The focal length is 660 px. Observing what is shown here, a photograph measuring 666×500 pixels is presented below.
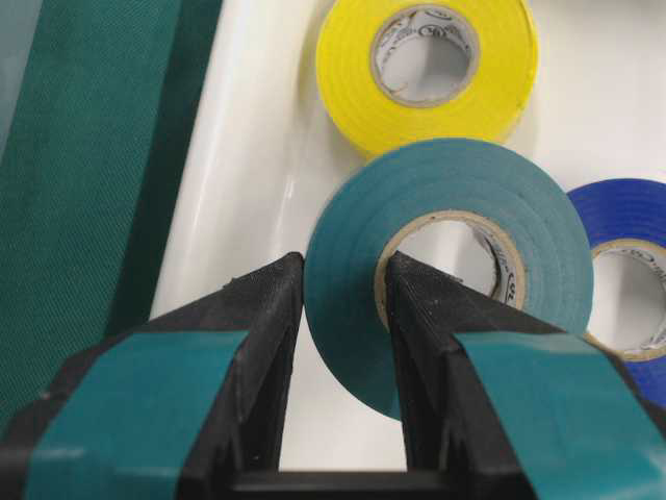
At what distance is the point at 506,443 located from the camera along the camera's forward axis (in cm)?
6.9

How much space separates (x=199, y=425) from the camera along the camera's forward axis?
7.8cm

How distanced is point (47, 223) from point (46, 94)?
0.167 ft

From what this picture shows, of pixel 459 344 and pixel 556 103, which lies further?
pixel 556 103

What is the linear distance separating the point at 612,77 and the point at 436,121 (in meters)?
0.065

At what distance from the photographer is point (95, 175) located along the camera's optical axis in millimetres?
247

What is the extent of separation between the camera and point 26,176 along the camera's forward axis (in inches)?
9.91

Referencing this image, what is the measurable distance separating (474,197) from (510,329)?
51 millimetres

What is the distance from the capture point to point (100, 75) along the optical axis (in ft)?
0.829

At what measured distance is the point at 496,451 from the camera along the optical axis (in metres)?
0.069

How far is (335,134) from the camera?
0.782 ft

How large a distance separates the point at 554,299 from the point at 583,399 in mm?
71

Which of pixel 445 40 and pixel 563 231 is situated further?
pixel 445 40

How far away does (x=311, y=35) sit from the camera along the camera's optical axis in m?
0.240

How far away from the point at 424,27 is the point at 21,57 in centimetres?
15.6

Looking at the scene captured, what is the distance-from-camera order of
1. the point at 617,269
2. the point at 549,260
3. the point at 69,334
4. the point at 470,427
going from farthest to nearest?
1. the point at 69,334
2. the point at 617,269
3. the point at 549,260
4. the point at 470,427

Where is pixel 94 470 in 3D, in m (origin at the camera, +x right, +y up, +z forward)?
(-0.025, -0.024, 0.072)

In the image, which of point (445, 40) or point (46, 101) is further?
point (46, 101)

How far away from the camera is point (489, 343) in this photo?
0.283ft

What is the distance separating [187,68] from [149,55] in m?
0.016

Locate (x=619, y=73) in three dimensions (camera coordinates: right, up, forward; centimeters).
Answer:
(10.1, 5.8, 22.4)

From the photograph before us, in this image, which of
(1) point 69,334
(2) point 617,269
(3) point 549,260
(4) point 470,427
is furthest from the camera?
(1) point 69,334

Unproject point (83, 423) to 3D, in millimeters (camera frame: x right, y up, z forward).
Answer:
(-27, -20, 76)
